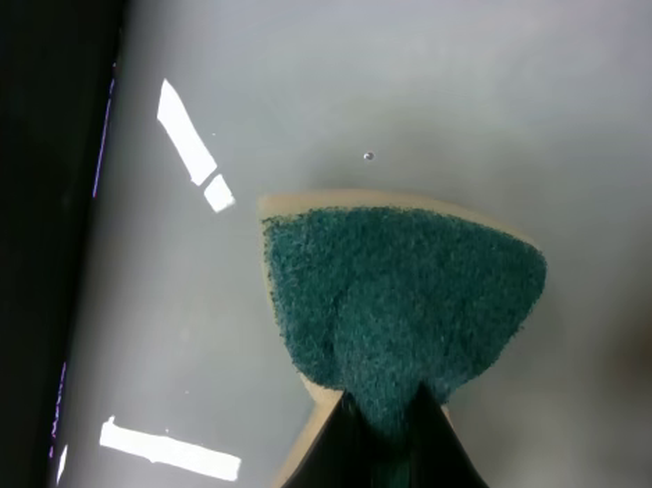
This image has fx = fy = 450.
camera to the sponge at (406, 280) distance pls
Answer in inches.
3.7 in.
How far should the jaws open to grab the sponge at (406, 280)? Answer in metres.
0.065 m.
